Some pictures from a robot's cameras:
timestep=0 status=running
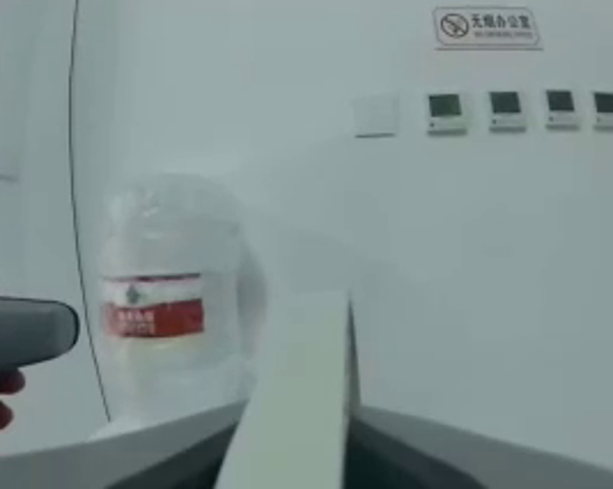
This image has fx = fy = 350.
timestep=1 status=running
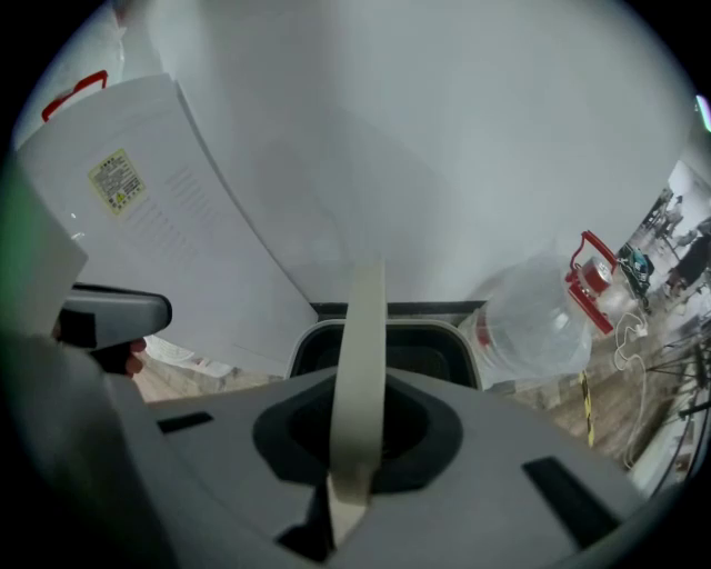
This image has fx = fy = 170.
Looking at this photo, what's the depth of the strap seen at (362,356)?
Roughly 8.4 centimetres.
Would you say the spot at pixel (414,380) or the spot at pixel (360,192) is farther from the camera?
It's the spot at pixel (360,192).
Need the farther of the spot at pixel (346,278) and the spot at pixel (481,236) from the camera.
The spot at pixel (346,278) sits farther back.
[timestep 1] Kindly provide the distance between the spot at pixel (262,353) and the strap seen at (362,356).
41.6 centimetres or so.
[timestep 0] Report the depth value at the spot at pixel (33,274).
Roughly 82.6 centimetres.
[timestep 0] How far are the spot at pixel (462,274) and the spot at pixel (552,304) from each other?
Best guess: 21.0 centimetres.
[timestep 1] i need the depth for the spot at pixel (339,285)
Looks like 53.2 centimetres.
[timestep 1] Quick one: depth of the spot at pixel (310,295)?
Estimated at 60.3 centimetres.
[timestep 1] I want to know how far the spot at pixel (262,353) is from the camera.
38.4 centimetres or so.
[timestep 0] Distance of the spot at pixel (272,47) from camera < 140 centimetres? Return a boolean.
true
